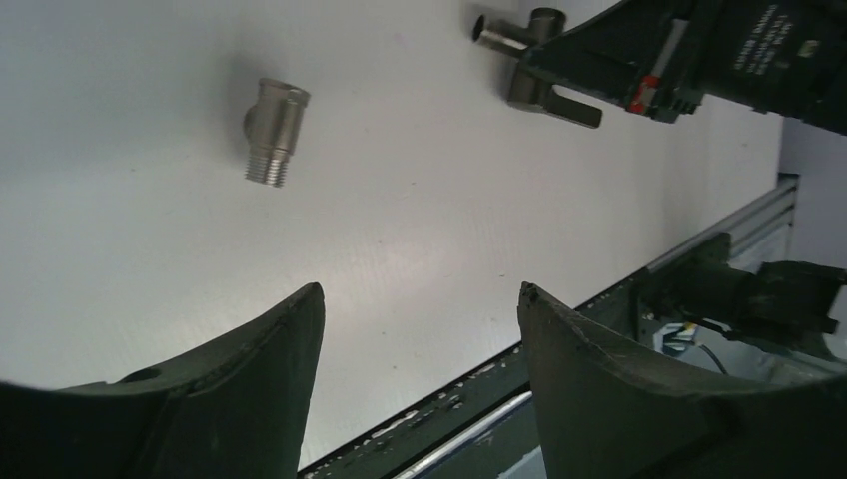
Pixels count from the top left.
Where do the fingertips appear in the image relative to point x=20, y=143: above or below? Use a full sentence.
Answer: The fingertips appear below point x=20, y=143 in the image.
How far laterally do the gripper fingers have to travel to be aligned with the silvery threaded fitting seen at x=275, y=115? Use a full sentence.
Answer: To be in line with the silvery threaded fitting seen at x=275, y=115, the fingertips should slide 0.072 meters to the left.
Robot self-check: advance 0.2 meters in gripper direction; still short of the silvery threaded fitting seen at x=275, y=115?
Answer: no
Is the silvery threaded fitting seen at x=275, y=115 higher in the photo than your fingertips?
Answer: Yes.
